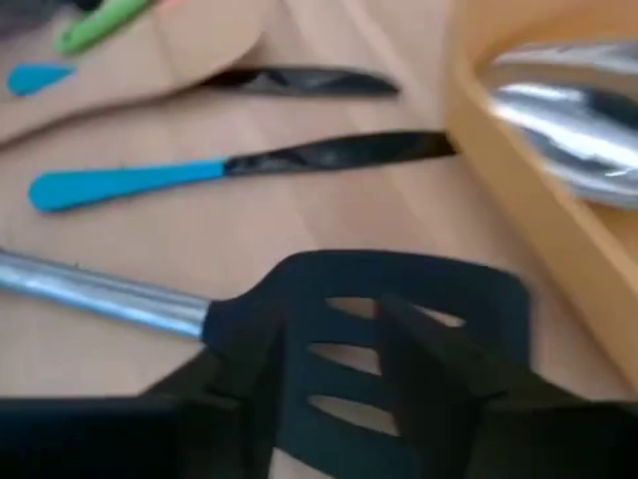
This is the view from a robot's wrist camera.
Of the two, the spot at pixel (x=371, y=131) and the slotted turner at (x=416, y=278), the farther is the spot at pixel (x=371, y=131).
The distance from the camera to the spot at pixel (x=339, y=359) is 16.6 cm.
The camera sees the spot at pixel (x=253, y=137) at a depth of 23.2 cm.
Between the spot at pixel (x=267, y=200) and the spot at pixel (x=247, y=79), the nearer to the camera turns out to be the spot at pixel (x=267, y=200).
The spot at pixel (x=234, y=282) has a depth from the camera of 19.6 cm.
Measured from the camera, the spot at pixel (x=157, y=229) is 20.9 cm away.
The straight-line distance between the slotted turner at (x=416, y=278) and the spot at pixel (x=157, y=229) is 12.7 cm.
The straight-line distance between the spot at pixel (x=247, y=79) and the spot at pixel (x=371, y=131) is 7.9 cm.
